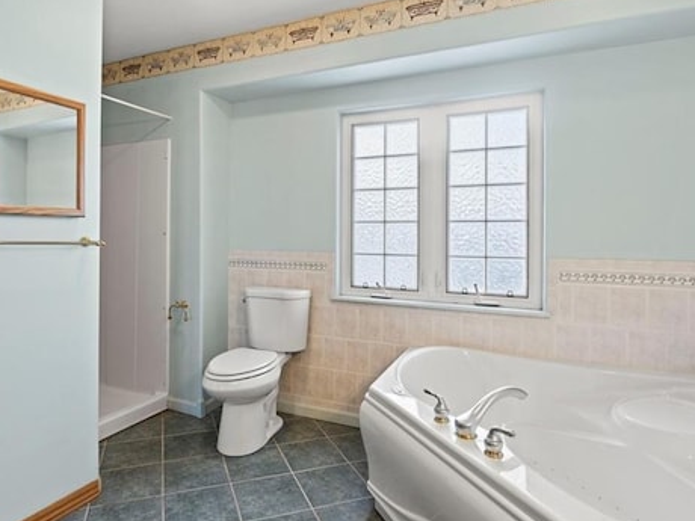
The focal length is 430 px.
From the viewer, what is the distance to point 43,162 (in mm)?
1599

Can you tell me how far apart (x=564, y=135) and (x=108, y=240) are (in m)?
2.93

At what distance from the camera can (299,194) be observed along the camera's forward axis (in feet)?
9.12

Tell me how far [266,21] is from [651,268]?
7.82 ft

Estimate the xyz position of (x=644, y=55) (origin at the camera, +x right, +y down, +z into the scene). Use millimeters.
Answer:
(1392, -975, 2134)

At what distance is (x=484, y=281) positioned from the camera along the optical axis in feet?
8.29

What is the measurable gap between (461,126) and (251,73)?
1.29 m

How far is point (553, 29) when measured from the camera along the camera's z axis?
199 centimetres

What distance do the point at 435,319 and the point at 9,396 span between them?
201 cm

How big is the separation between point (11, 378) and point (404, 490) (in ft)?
4.84

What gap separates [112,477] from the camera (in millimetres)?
2001

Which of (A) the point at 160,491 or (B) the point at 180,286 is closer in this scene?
(A) the point at 160,491

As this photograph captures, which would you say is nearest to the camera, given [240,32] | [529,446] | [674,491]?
[674,491]

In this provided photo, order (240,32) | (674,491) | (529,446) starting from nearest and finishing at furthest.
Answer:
(674,491) → (529,446) → (240,32)

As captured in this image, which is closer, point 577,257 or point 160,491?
point 160,491

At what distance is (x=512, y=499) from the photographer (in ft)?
3.65

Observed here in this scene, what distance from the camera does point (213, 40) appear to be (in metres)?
2.64

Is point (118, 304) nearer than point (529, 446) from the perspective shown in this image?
No

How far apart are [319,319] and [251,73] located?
1577mm

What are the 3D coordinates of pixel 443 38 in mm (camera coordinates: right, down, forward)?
(468, -1104, 2153)

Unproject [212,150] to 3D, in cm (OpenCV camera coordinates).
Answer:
(-91, -73, 279)

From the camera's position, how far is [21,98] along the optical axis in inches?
59.1

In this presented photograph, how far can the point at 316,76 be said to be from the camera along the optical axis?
8.08 ft
